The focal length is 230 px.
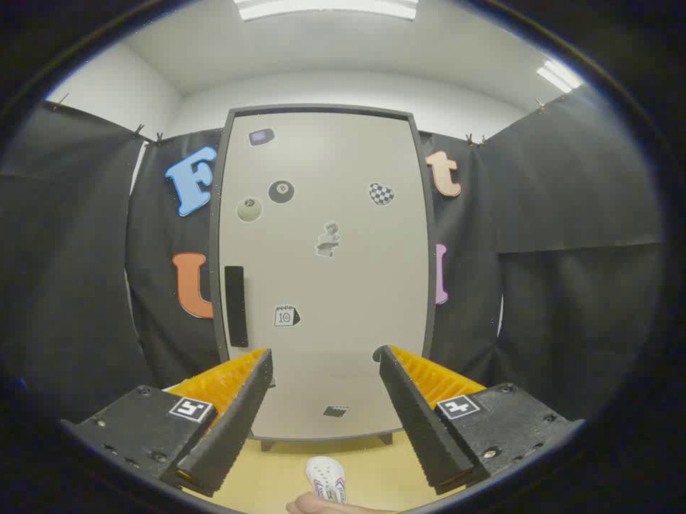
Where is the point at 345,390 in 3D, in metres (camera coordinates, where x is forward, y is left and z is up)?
(0.360, -0.011, -0.275)

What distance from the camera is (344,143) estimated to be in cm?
37.3

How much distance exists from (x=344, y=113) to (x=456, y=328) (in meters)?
1.13

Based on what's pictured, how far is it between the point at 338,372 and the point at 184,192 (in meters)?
1.12

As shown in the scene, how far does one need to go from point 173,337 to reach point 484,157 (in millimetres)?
1851

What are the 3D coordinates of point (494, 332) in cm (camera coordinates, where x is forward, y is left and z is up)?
(93.4, -77.3, -41.3)

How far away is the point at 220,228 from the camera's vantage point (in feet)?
1.12

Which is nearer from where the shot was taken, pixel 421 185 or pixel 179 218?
pixel 421 185

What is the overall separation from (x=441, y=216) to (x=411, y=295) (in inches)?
34.26

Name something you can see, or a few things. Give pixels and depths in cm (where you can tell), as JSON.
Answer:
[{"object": "checkered heart", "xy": [381, 193], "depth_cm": 37.7}, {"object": "black ball", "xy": [281, 191], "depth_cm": 35.6}, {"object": "yellow floor", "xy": [269, 471]}, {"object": "pale ball", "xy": [248, 209], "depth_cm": 34.9}]

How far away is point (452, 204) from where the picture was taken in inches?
42.60

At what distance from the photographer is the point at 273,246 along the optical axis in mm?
352

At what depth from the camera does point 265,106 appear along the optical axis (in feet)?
1.14

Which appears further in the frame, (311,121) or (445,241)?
(445,241)

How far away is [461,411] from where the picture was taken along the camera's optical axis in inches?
2.38

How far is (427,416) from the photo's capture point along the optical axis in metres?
0.07

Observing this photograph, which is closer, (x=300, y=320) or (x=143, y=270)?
(x=300, y=320)

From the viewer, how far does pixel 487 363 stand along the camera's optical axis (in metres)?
0.92
